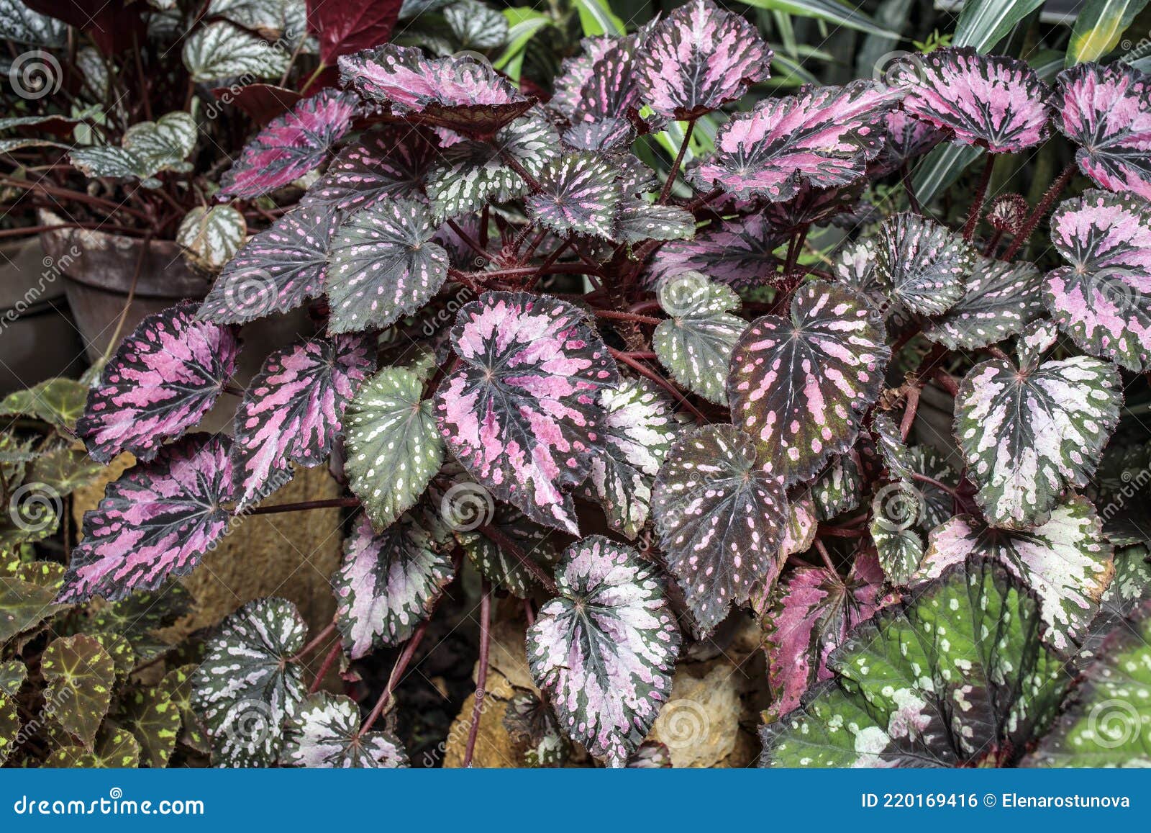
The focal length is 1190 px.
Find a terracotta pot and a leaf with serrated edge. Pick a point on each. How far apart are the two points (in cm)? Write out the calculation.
Terracotta pot: at (113, 279), depth ≈ 112.1 cm
Leaf with serrated edge: at (606, 646), depth ≈ 81.2 cm
Offset across the image ≈ 53.9 cm
Depth offset = 112.1 − 81.2 = 30.9 cm
Total distance = √(offset across the image² + depth offset²) = √(53.9² + 30.9²) = 62.1 cm
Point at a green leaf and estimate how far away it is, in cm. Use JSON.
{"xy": [931, 682], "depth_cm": 67.6}
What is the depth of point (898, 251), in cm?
89.8
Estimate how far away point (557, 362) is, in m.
0.788
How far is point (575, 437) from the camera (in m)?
0.771
